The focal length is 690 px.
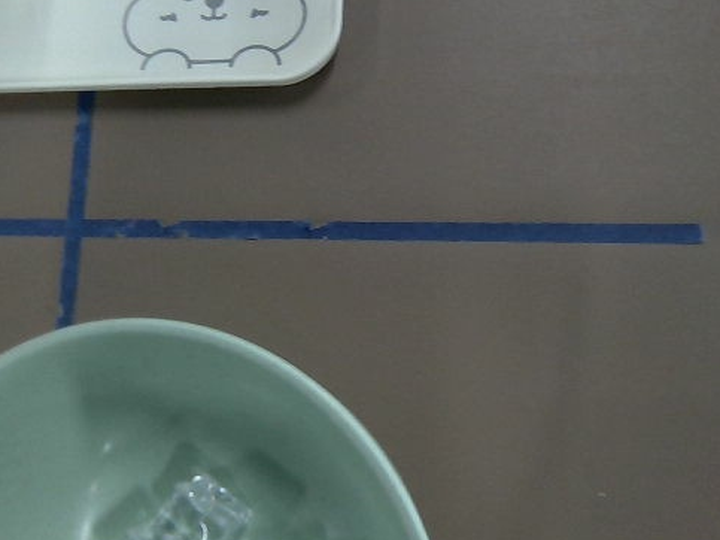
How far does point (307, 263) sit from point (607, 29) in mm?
198

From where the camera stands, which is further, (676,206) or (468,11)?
(468,11)

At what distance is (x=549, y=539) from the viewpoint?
33.0 cm

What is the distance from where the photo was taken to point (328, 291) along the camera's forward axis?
0.36m

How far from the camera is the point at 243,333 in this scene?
1.182 ft

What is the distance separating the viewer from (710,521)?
32.1cm

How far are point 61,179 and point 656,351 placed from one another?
32.5 cm

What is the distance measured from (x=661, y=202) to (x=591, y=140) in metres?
0.05

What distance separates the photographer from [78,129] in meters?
0.39

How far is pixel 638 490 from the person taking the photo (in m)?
0.33

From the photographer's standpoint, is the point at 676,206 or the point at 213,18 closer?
the point at 676,206

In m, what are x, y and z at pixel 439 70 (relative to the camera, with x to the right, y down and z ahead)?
(0.042, -0.106, 0.362)

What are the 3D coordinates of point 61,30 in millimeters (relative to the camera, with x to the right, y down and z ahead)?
(-168, -135, 390)

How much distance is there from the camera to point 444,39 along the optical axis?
0.36m

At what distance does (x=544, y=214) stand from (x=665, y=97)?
86mm

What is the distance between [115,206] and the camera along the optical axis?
37.7cm

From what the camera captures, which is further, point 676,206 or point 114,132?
point 114,132

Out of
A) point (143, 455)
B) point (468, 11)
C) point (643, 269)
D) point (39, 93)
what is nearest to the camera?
point (143, 455)

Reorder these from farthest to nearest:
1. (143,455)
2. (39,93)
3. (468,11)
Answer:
1. (39,93)
2. (468,11)
3. (143,455)

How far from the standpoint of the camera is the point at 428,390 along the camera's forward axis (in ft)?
1.13

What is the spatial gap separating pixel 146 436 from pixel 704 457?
26.0 centimetres

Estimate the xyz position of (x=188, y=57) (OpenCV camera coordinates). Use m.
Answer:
(-0.093, -0.116, 0.375)

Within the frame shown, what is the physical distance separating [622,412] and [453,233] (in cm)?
11.9
